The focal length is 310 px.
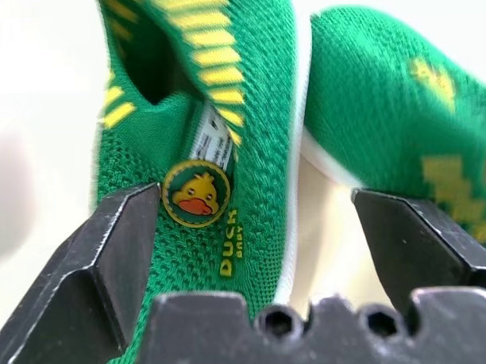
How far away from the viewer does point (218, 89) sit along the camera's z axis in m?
0.095

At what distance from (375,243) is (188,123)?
0.071 m

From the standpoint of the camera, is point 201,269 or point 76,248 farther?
point 201,269

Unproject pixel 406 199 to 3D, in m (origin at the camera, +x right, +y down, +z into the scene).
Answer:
(0.041, 0.004, 0.080)

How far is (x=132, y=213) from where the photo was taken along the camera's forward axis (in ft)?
0.250

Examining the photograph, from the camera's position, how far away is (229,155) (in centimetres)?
11.1

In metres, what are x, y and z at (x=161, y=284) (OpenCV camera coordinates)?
(-0.028, 0.034, 0.105)

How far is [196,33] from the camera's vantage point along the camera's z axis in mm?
92

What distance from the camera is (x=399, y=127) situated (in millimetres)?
82

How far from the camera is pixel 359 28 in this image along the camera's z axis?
93mm

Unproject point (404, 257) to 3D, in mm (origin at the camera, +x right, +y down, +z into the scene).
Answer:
(40, 19, 78)

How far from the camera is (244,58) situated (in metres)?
0.094

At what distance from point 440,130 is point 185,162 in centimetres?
7.7

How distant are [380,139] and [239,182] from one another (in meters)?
0.043

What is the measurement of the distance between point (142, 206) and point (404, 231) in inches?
2.64

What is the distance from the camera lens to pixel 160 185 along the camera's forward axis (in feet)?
0.363

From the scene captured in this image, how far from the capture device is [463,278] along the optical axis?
6.1cm

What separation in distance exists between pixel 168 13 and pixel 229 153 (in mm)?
48

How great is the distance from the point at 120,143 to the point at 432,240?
0.095 metres

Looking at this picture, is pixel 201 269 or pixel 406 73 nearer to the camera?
pixel 406 73
